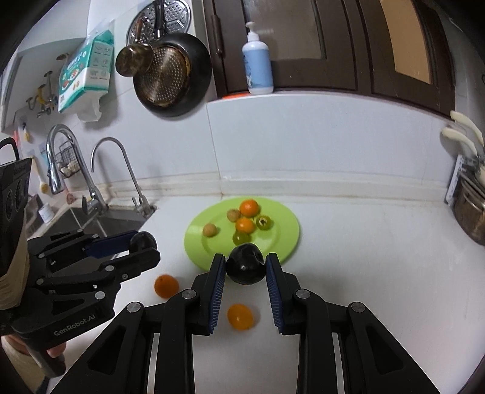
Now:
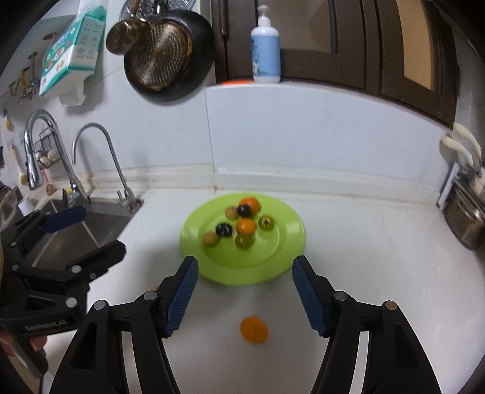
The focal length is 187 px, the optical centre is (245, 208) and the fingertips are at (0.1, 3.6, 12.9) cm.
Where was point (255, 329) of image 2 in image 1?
[241, 316]
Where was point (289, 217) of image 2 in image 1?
[285, 217]
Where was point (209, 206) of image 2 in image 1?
[212, 210]
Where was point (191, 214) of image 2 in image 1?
[195, 217]
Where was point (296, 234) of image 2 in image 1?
[291, 232]
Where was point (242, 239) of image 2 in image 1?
[239, 237]
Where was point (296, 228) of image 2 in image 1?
[291, 227]
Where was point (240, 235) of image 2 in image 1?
[237, 234]
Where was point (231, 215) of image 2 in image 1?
[232, 216]
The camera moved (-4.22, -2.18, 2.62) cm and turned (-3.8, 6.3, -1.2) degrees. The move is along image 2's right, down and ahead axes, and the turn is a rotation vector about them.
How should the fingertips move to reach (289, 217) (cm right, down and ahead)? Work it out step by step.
Match in image 1: (285, 217)
Lens distortion: small
Corrected for the turn = (285, 217) rotated by (3.8, -6.3, 1.2) degrees = (264, 205)
Disparity in x = 264 - 289 = -25 px
Pixels from centre = 264 - 245 = 19 px
Depth = (focal length * move right - pixels from centre * move ahead) / disparity = (187 * (-4.22) - 19 * 2.62) / (-25) = (-789.14 - 49.78) / (-25) = -838.92 / (-25) = 33.6 cm
Right of the camera ≈ 8.1 cm
Down from the camera ≈ 1.7 cm
Offset = (right, down, depth) - fingertips = (8.1, 1.7, 33.6) - (0.1, 3.6, 12.9) = (8.0, -1.9, 20.7) cm
Between the fingers? no
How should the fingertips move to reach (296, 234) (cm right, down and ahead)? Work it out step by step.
Match in image 1: (291, 232)
Lens distortion: small
Corrected for the turn = (291, 232) rotated by (3.8, -6.3, 1.2) degrees = (269, 220)
Disparity in x = 269 - 296 = -27 px
Pixels from centre = 269 - 245 = 24 px
Depth = (focal length * move right - pixels from centre * move ahead) / disparity = (187 * (-4.22) - 24 * 2.62) / (-27) = (-789.14 - 62.88) / (-27) = -852.02 / (-27) = 31.6 cm
Right of the camera ≈ 9.0 cm
Down from the camera ≈ 4.5 cm
Offset = (right, down, depth) - fingertips = (9.0, 4.5, 31.6) - (0.1, 3.6, 12.9) = (8.9, 0.9, 18.7) cm
Between the fingers? no
